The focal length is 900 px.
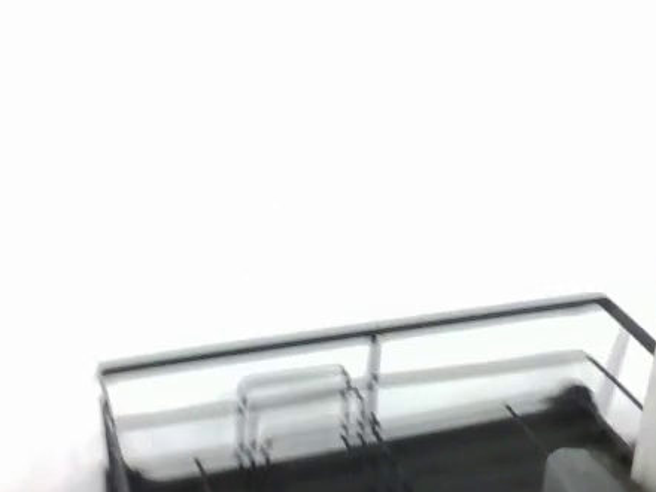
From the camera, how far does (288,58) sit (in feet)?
1.89

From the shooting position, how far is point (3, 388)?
25.25 inches

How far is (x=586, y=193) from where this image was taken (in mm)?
711

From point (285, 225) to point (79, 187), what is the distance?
0.15 m

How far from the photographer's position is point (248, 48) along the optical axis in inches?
22.21

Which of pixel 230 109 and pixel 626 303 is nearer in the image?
pixel 230 109

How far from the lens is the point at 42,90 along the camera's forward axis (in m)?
0.54

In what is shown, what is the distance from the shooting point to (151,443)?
0.71 m

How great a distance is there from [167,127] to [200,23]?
0.07 metres

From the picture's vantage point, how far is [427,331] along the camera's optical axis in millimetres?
737

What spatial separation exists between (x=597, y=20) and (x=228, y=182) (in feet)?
0.90

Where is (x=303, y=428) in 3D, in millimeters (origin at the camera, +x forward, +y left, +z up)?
(754, 21, -155)

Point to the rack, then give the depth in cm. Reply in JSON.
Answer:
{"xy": [342, 416], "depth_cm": 76.1}

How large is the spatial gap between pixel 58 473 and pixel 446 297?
337mm

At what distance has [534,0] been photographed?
610 millimetres

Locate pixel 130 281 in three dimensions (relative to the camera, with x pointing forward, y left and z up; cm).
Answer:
(62.7, 13.9, -2.5)

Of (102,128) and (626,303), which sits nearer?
(102,128)
